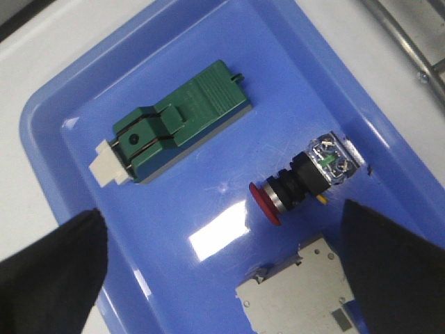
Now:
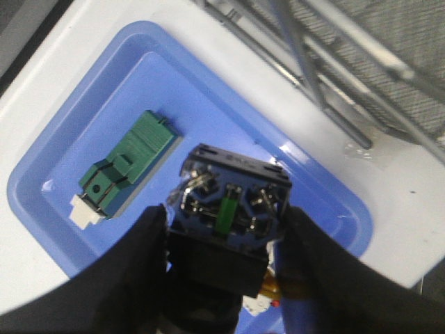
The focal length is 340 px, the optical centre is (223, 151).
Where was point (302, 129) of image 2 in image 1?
[412, 134]
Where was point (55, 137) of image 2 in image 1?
[98, 66]
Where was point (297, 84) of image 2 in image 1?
[428, 74]
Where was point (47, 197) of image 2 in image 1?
[66, 137]
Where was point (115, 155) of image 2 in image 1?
[167, 105]
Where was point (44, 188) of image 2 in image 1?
[65, 126]
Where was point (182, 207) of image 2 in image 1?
moved
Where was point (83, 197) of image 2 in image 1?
[113, 146]
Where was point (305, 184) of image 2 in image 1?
[401, 205]
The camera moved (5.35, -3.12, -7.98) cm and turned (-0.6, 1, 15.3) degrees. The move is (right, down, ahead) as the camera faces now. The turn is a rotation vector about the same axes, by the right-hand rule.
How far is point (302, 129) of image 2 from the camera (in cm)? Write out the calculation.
In image 1: (412, 134)
Lens distortion: small
Without the rotation = (412, 134) rotated by (0.6, -1, -15.3) degrees = (393, 83)
Disparity in x = 393 - 302 = 91 px
Pixels from centre = 393 - 223 = 170 px
Depth = (focal length * move right - pixels from centre * move ahead) / disparity = (340 * 5.35 - 170 * (-7.98)) / 91 = (1819 - (-1356.6)) / 91 = 3175.6 / 91 = 34.9 cm
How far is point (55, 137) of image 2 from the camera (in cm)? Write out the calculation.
In image 1: (98, 66)
Lens distortion: small
Without the rotation = (98, 66) rotated by (0.6, -1, -15.3) degrees = (72, 99)
Disparity in y = 99 - 137 = -38 px
Pixels from centre = 99 - 151 = -52 px
Depth = (focal length * move down - pixels from centre * move ahead) / disparity = (340 * (-3.12) - (-52) * (-7.98)) / (-38) = (-1060.8 - 414.96) / (-38) = -1475.76 / (-38) = 38.8 cm
